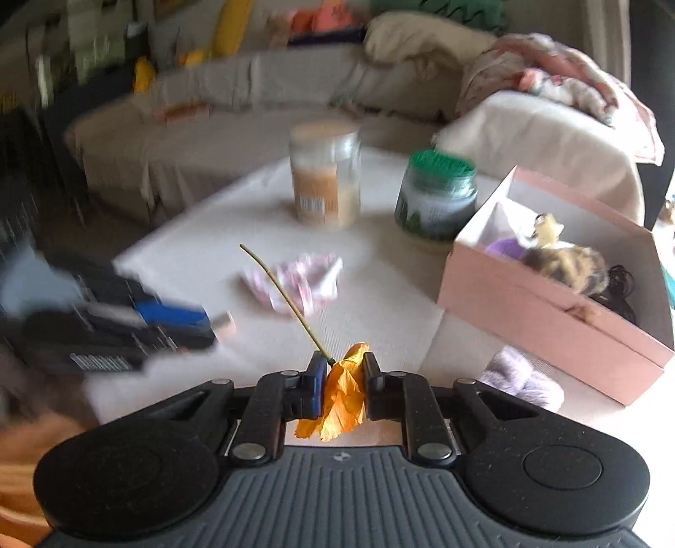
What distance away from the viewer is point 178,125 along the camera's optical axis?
117.1 cm

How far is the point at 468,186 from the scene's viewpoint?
267 millimetres

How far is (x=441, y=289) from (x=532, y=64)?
0.61m

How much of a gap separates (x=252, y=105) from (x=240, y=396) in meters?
1.54

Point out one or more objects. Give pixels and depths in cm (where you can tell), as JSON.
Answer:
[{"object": "pink box", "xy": [544, 312], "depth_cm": 18.6}, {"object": "thin green stem", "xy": [281, 291], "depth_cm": 25.3}, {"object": "orange paper-like flower", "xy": [344, 401]}]

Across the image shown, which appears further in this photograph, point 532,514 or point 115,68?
point 115,68

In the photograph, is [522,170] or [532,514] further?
[522,170]

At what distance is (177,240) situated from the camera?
1.135 ft

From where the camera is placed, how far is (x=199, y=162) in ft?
2.58

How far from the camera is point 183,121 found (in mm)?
1206

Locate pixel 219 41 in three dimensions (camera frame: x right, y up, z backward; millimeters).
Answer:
(-670, 1339, -1236)

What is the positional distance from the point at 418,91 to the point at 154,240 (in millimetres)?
958

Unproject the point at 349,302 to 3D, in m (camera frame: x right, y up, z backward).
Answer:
(0.006, -0.015, -0.262)

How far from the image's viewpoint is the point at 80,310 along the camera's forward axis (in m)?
0.15

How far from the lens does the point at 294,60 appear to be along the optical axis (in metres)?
1.06

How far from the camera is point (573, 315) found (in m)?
0.17

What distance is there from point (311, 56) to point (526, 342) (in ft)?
4.23
